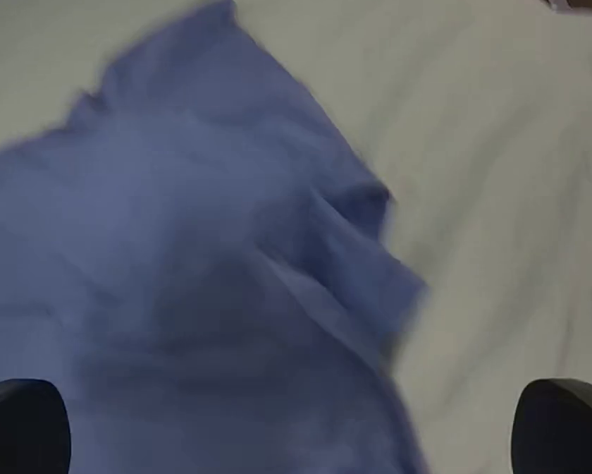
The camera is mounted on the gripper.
### How far would I have to move to get from point <10, 105> to point <49, 127> in a straight line?
1: 0.062m 2: 0.114m
2: 0.114m

### How far away from the viewer does point <446, 470> sit?
1: 1.372m 2: 0.697m 3: 0.354m 4: 0.180m
4: 0.180m

### Straight-line distance, point <446, 470> to point <280, 57>?
1: 0.614m 2: 0.358m 3: 0.122m 4: 0.209m
2: 0.358m

### Distance of point <280, 57> from the lens?
1: 0.674m 2: 0.190m 3: 1.269m 4: 0.358m
4: 0.358m

### Identify the one closer to the camera: point <10, 105> or point <269, 399>.
1: point <10, 105> 2: point <269, 399>
2: point <269, 399>

